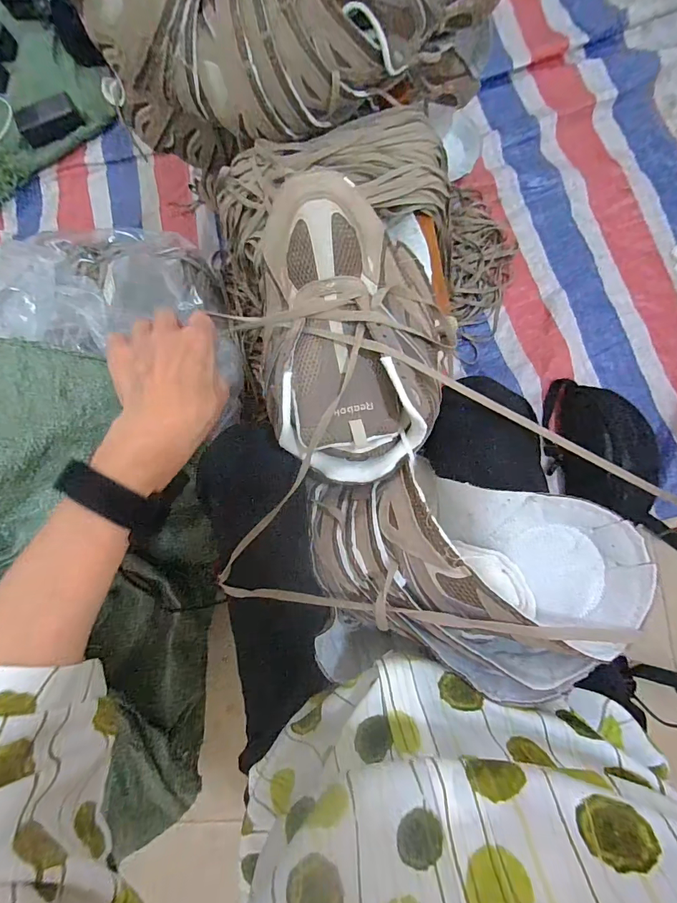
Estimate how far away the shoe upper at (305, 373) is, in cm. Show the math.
Edge pixels: (336, 172), (336, 482)
True span ~ 26.1 cm
Span in pixels = 482 - 172 = 310 px
Focal length ~ 410 px
Depth = focal length * true span / span in pixels = 410 * 26.1 / 310 = 34.5 cm
